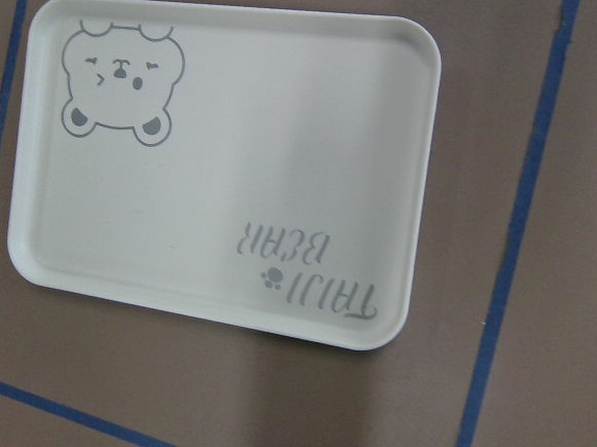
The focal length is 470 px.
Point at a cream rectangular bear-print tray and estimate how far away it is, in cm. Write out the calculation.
Location: (221, 161)
Opposite edges: (18, 135), (423, 189)
Size in the image = √((423 - 18)² + (189 - 135)²) = 409 px
True size ≈ 31.1 cm
Distance from the camera = focal length × true size / size in the image = 470 × 31.1 / 409 = 35.7 cm
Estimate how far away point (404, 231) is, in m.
0.324
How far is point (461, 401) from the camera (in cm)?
31.9
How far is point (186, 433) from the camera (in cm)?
35.7
